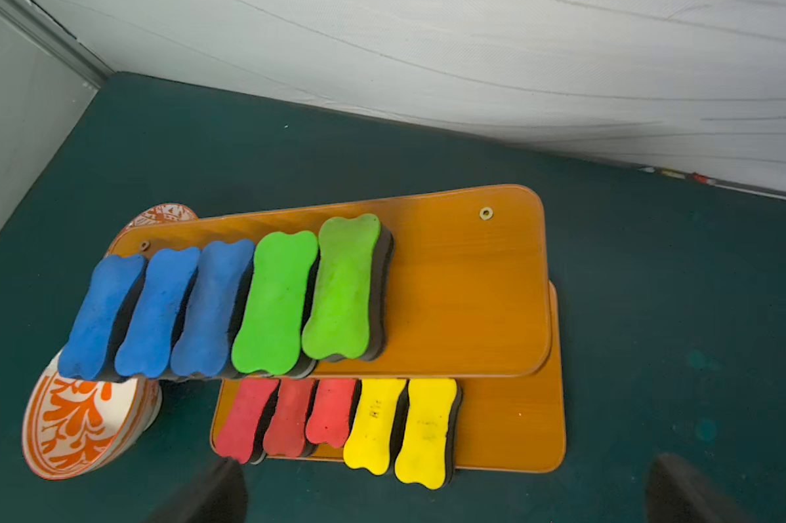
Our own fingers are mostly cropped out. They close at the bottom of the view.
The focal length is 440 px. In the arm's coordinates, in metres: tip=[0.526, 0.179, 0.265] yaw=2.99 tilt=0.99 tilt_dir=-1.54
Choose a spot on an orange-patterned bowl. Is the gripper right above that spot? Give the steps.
Orange-patterned bowl: pixel (78, 432)
Going straight down, the gripper lands at: (529, 499)
Error right in the picture ≈ -0.373 m
Error up in the picture ≈ 0.041 m
Picture right, in the arm's axes = (cos(yaw), sin(yaw)) = (cos(2.99), sin(2.99)) = (-0.989, 0.151)
Picture up, in the arm's axes = (-sin(yaw), cos(yaw)) = (-0.151, -0.989)
Move = error right × picture right + error up × picture up = -0.373 × (-0.989, 0.151) + 0.041 × (-0.151, -0.989) = (0.363, -0.097) m
Goal = tip + move = (0.526, 0.179) + (0.363, -0.097) = (0.889, 0.082) m
Length of the move = √(0.363² + (-0.097)²) = 0.376 m
Lined up (within 0.02 m)? 0.376 ≥ 0.02, so no
